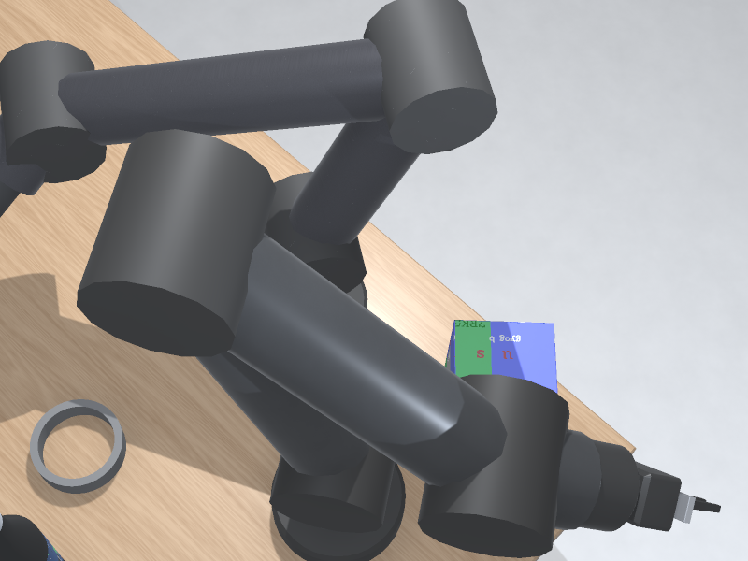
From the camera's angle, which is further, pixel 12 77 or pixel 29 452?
pixel 29 452

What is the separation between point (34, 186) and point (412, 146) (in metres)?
0.360

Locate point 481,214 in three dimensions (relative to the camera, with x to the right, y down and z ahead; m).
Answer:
(0.190, -0.117, 2.093)

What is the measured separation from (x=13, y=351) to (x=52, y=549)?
266 millimetres

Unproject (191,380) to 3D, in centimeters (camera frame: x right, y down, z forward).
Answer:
(-19.2, 10.5, 124.0)

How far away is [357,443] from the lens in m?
0.986

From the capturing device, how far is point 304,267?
775mm

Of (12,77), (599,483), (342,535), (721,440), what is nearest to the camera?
(599,483)

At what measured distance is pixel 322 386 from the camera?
2.571 ft

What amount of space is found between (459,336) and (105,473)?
0.378 meters

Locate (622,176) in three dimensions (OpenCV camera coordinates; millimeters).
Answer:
(450, -189, 2139)

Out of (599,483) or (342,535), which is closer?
(599,483)

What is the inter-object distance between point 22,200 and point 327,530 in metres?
0.523

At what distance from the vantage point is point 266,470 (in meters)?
1.197

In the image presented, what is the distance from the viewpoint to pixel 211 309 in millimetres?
698

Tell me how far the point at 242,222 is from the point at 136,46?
0.780 metres

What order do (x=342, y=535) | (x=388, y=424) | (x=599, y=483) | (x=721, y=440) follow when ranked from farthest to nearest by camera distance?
(x=721, y=440), (x=342, y=535), (x=599, y=483), (x=388, y=424)

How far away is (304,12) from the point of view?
2.291 metres

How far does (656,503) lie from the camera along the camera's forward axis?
0.913m

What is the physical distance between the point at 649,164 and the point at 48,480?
4.435ft

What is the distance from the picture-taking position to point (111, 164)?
1.360 meters

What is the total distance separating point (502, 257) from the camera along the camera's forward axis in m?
2.054

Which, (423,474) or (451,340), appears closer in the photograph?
(423,474)
